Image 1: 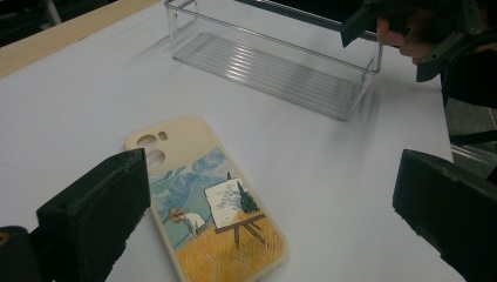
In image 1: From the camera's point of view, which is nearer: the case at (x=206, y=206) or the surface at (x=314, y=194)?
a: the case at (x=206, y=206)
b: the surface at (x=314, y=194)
a: the case at (x=206, y=206)
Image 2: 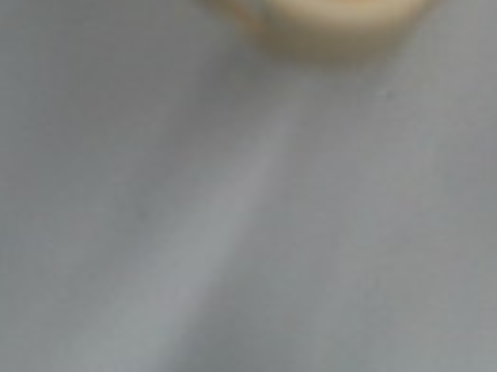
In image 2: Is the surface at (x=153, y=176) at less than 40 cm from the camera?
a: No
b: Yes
b: Yes
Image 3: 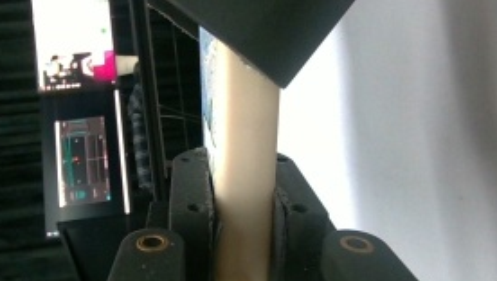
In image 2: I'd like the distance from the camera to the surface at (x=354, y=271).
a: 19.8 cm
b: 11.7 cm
a: 19.8 cm
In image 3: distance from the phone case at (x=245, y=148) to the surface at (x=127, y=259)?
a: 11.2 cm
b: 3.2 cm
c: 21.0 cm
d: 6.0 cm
b: 3.2 cm
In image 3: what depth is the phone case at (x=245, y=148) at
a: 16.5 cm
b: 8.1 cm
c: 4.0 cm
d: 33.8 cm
b: 8.1 cm
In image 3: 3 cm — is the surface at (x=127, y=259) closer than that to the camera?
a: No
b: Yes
a: No
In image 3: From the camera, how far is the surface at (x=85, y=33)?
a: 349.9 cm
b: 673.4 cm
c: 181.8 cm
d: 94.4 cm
c: 181.8 cm
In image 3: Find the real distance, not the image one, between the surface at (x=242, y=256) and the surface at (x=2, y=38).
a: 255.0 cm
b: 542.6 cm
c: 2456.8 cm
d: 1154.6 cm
a: 255.0 cm
